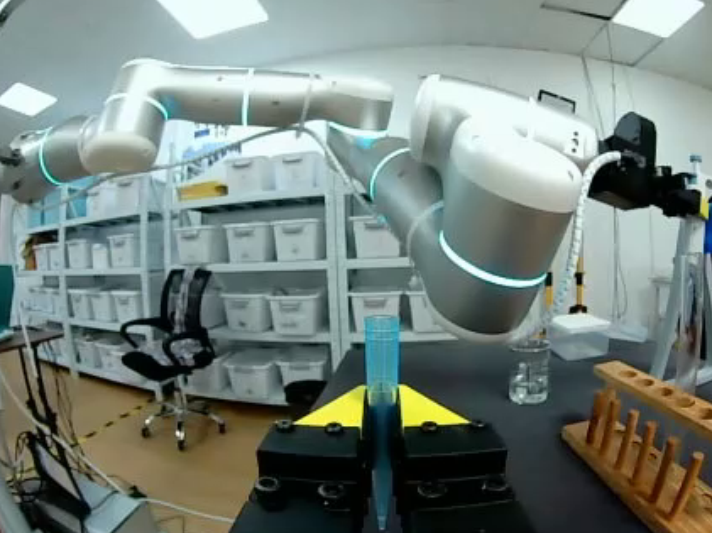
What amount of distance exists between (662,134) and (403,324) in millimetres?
2805

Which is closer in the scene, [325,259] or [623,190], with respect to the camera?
[623,190]

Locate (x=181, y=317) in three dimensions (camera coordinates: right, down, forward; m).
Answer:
(-1.018, 0.295, 1.892)

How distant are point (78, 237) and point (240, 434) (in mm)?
2606

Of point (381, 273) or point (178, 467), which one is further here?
point (381, 273)

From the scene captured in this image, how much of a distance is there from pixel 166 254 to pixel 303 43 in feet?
6.13

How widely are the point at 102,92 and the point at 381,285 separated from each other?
3249mm

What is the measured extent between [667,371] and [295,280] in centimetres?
226.1

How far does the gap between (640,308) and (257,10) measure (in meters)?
3.55

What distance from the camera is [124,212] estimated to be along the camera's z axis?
2.25 m

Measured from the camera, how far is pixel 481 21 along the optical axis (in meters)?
2.00

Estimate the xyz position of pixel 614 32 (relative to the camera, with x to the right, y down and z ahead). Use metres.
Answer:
(1.944, -1.805, 1.746)

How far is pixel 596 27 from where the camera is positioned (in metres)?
1.76

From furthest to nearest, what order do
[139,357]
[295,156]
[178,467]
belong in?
1. [295,156]
2. [139,357]
3. [178,467]

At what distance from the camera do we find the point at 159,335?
2.20 meters

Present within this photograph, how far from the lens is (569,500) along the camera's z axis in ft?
0.70

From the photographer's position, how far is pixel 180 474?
1.32 meters

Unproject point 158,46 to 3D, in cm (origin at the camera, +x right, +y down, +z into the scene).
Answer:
(-160.5, -170.4, 210.3)

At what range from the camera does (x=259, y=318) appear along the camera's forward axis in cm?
204.6

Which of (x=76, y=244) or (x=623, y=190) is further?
(x=76, y=244)

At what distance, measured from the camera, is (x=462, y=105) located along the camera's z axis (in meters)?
0.30

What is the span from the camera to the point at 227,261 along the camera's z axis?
2.22 meters

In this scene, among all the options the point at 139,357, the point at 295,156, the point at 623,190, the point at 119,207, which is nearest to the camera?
the point at 623,190
